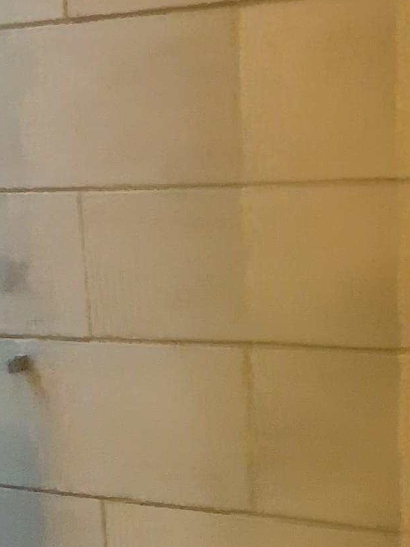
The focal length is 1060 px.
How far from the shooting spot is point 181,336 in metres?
2.63

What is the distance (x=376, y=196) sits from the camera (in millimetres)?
2357

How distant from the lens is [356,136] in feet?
7.72

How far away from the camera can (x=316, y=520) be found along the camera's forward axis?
2538mm

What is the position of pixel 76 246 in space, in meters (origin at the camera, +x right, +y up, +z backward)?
(-0.33, 0.07, -2.72)

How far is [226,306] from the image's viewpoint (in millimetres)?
2562

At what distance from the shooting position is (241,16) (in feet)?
7.98

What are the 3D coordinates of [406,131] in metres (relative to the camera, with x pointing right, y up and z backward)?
(0.44, 0.31, -2.34)

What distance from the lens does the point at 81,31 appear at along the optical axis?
262 centimetres

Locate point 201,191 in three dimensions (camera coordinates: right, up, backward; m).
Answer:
(-0.01, 0.19, -2.54)

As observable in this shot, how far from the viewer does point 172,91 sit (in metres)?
2.54

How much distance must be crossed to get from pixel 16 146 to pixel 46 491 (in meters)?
0.93

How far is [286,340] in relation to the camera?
2507mm
